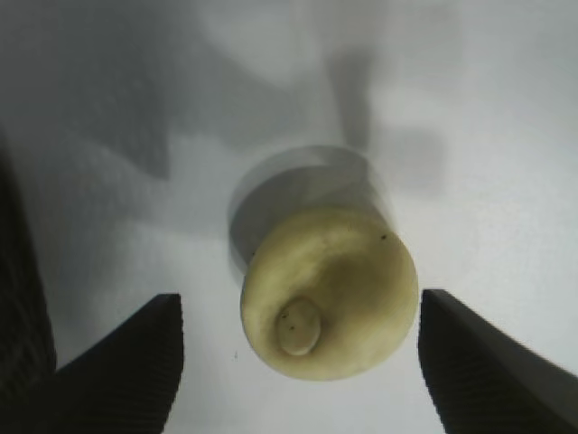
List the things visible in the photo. A round pale-yellow item, a light surface, a dark textured object at the left edge and two dark gripper fingers are visible.
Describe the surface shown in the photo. A smooth, pale grey or white surface
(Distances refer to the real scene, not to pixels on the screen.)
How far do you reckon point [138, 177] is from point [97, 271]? 4.5 centimetres.
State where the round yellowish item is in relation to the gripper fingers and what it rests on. The round yellowish item rests on the pale surface, between the two dark gripper fingers.
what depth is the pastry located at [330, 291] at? 16.3 centimetres.
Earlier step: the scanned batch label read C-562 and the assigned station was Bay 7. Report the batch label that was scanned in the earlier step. The scanned batch label was C-562.
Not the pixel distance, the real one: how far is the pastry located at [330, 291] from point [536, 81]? 9.9 centimetres.
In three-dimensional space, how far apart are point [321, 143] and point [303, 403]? 11.4 centimetres.
